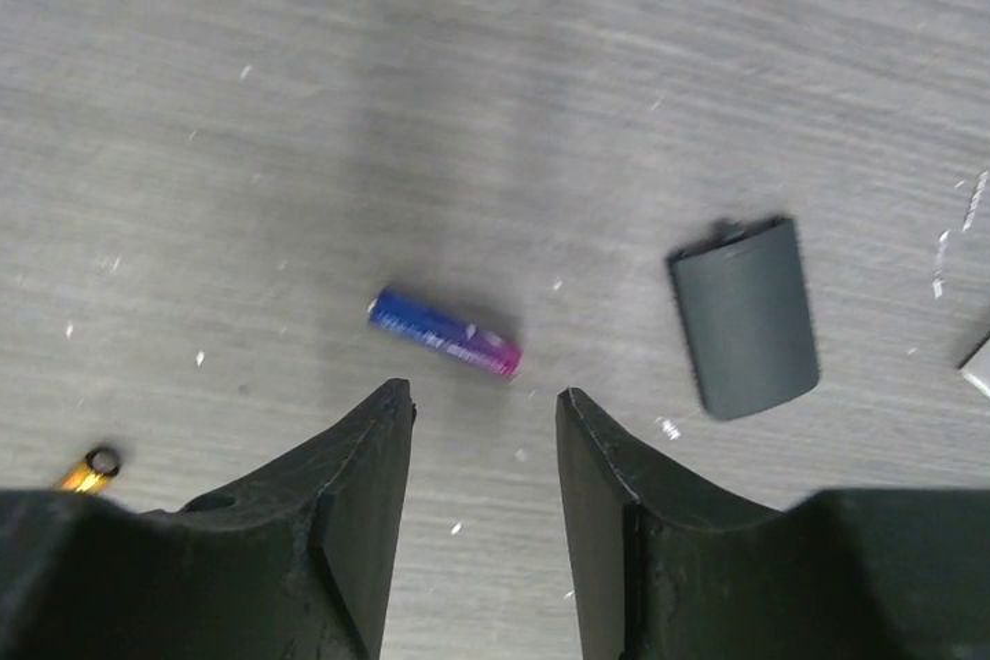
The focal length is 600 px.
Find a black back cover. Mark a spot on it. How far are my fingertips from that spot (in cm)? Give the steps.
Where the fingertips would meet: at (482, 399), depth ≈ 14.9 cm
Black back cover: at (744, 316), depth ≈ 17.7 cm
Ahead = object depth − fingertip depth = 17.7 − 14.9 = 2.8 cm
Right of the fingertips ≈ 7.8 cm
Down from the fingertips ≈ -2.1 cm
Total distance = √(ahead² + right² + down²) = √(2.8² + 7.8² + (-2.1)²) = 8.5 cm
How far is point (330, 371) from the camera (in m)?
0.174
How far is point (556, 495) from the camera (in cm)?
19.5
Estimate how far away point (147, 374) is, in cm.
16.8
